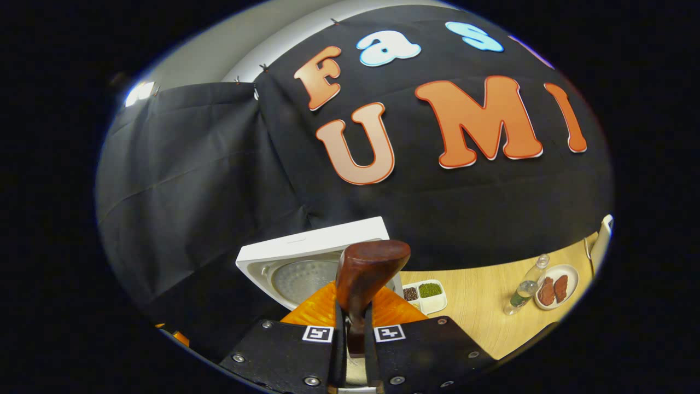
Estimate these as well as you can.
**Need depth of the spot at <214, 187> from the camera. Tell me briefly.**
Approximately 67.8 cm.

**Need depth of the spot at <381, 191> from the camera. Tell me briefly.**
Approximately 65.2 cm.

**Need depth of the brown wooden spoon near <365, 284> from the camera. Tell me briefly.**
Approximately 7.9 cm.

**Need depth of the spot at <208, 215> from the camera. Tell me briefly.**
Approximately 61.8 cm.

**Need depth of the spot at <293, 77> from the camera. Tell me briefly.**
Approximately 60.0 cm.

